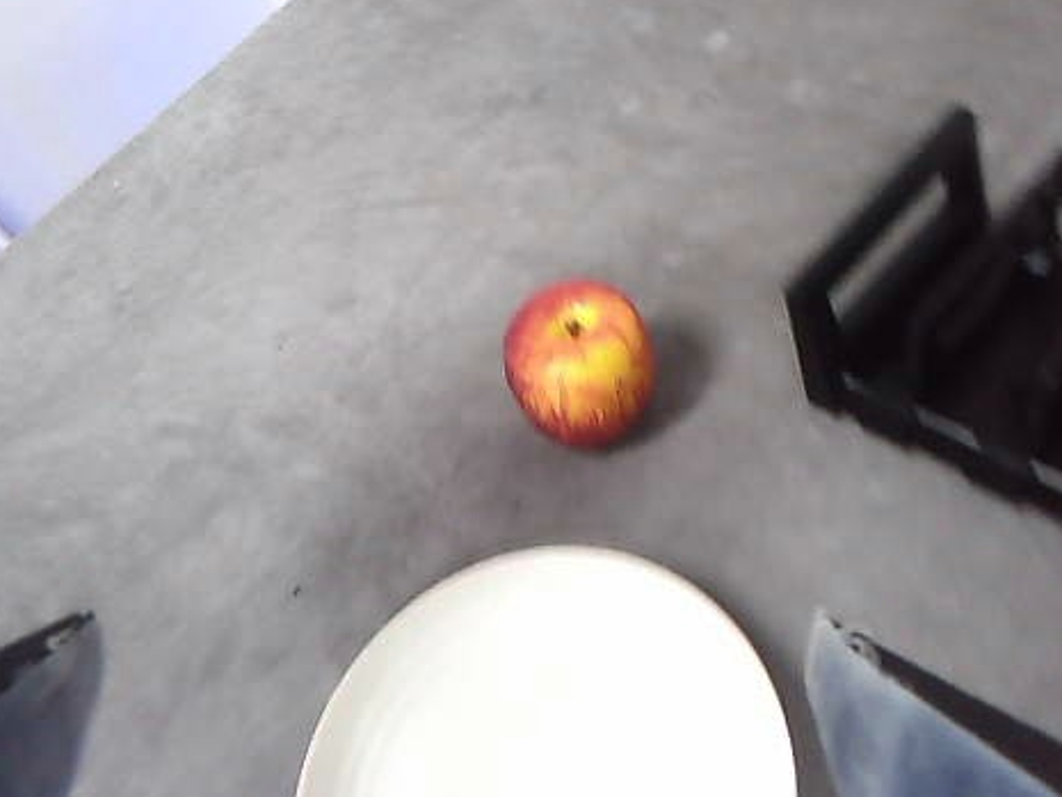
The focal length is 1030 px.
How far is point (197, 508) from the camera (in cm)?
58.6
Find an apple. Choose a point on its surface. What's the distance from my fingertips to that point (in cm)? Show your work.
Where the fingertips would meet: pixel (478, 641), depth ≈ 13.4 cm
Apple: pixel (576, 348), depth ≈ 46.4 cm
Ahead = object depth − fingertip depth = 46.4 − 13.4 = 33.0 cm
Right of the fingertips ≈ 4.4 cm
Down from the fingertips ≈ -6.8 cm
Straight-line distance = √(ahead² + right² + down²) = √(33.0² + 4.4² + (-6.8)²) = 34.0 cm
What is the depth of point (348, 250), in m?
0.669
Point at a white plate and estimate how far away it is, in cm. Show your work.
Pixel: (556, 743)
Edge pixels: (304, 770), (793, 770)
Size in the image = 793 − 304 = 489 px
True size ≈ 20.5 cm
Distance from the camera = focal length × true size ÷ size in the image = 1030 × 20.5 ÷ 489 = 43.2 cm
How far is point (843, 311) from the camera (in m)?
0.447
